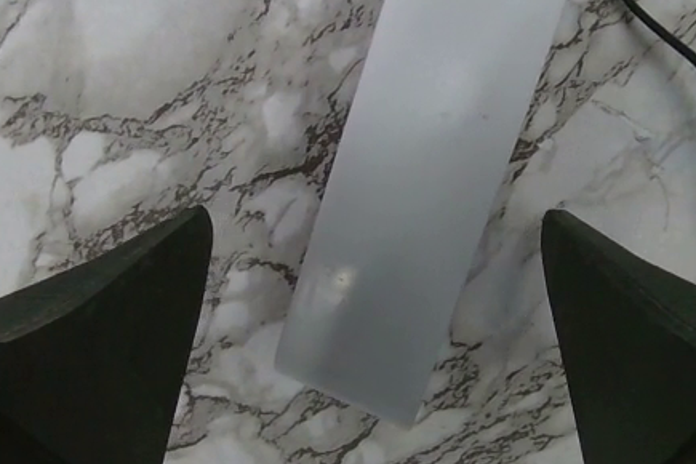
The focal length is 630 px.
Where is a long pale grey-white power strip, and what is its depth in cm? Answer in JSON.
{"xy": [471, 58], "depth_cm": 11.0}
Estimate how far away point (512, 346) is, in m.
0.17
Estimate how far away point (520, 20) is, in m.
0.11
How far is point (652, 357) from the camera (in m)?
0.09
